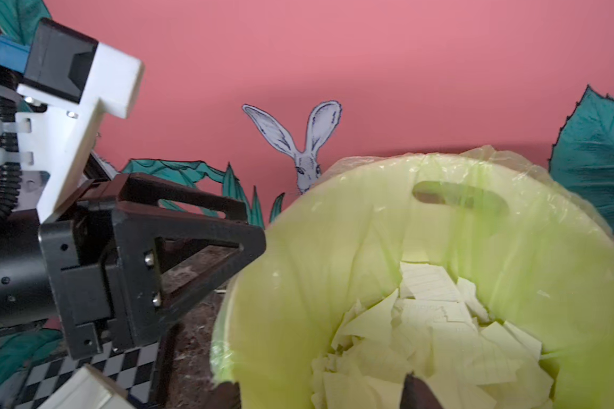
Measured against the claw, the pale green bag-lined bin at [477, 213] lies right.
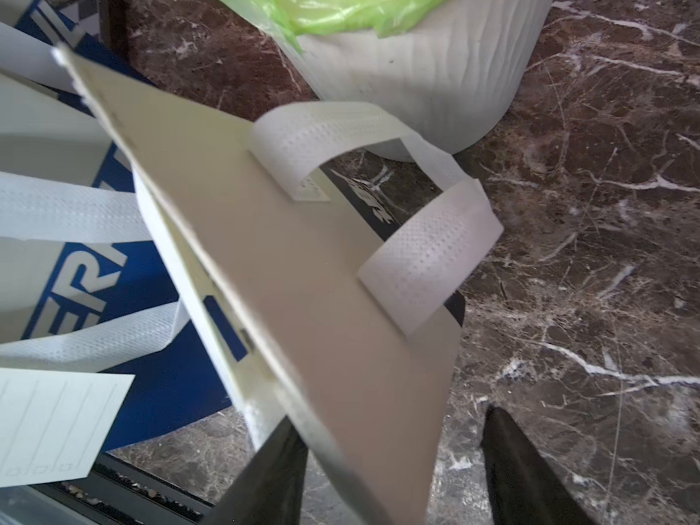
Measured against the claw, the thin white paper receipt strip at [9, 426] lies left.
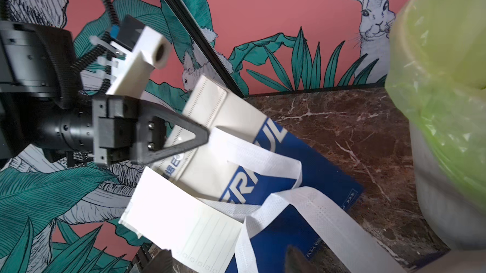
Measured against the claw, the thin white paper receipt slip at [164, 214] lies left.
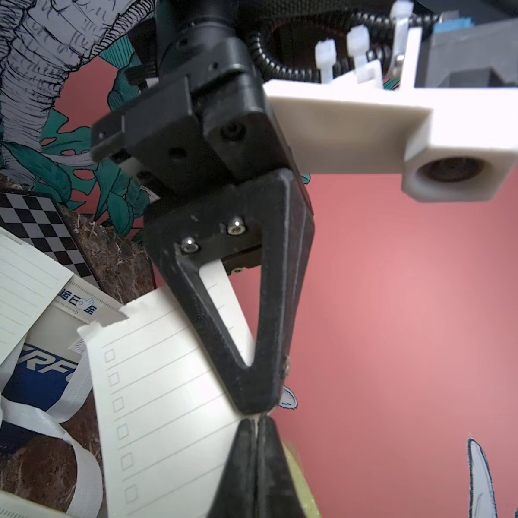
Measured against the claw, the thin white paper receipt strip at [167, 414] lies left.
